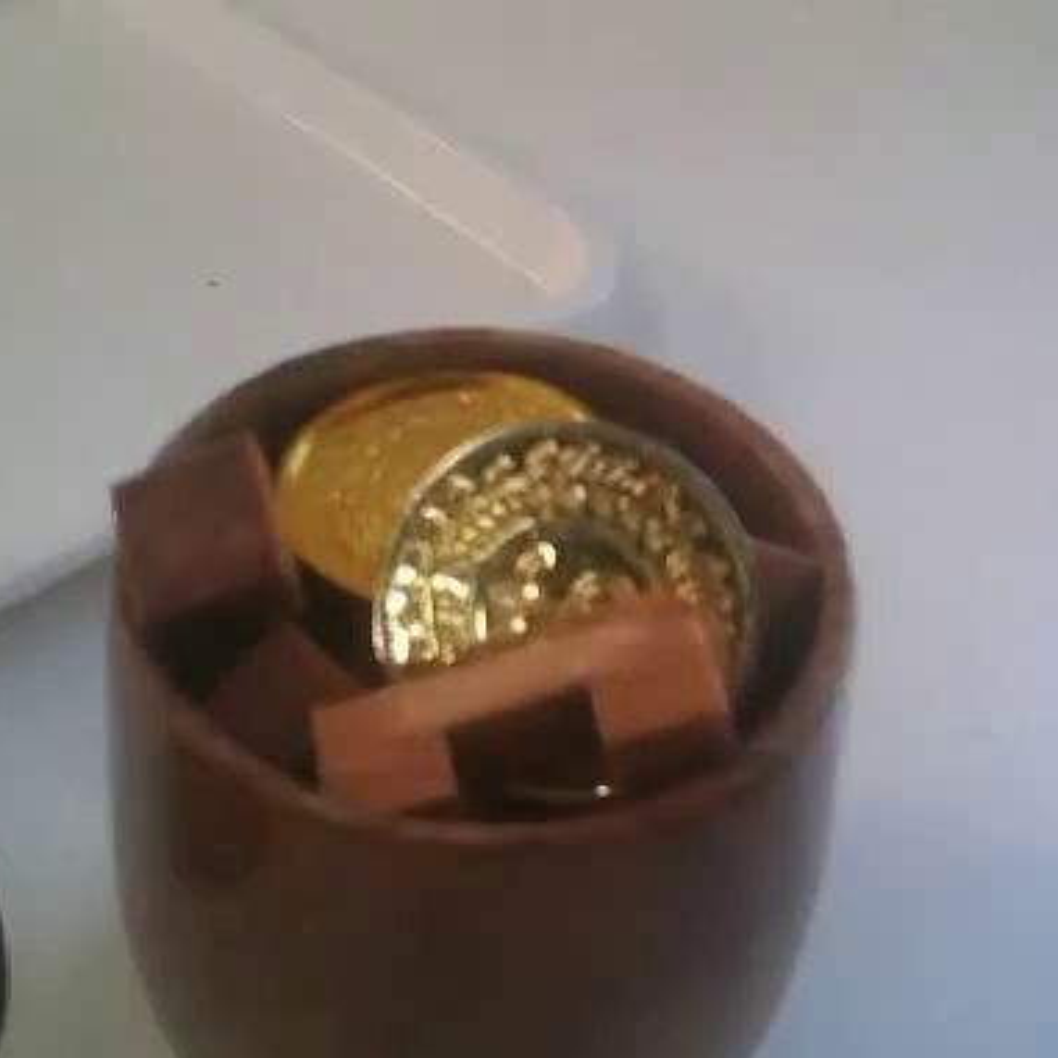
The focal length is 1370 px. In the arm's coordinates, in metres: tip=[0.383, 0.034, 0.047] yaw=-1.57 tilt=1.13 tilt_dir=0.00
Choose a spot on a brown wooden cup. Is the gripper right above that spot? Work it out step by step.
Brown wooden cup: pixel (440, 1012)
Going straight down, the gripper lands at: (561, 992)
Offset right in the image ≈ -0.010 m
Offset up in the image ≈ -0.005 m
Image right, in the arm's axes = (cos(yaw), sin(yaw)) = (cos(-1.57), sin(-1.57)) = (0.001, -1.000)
Image up, in the arm's axes = (-sin(yaw), cos(yaw)) = (1.000, 0.001)
Move = offset right × image right + offset up × image up = -0.010 × (0.001, -1.000) + (-0.005) × (1.000, 0.001) = (-0.005, 0.010) m
New position = tip + move = (0.383, 0.034) + (-0.005, 0.010) = (0.378, 0.044) m
Distance to move = √((-0.005)² + 0.010²) = 0.011 m
Lined up (within 0.02 m)? 0.011 < 0.02, so yes
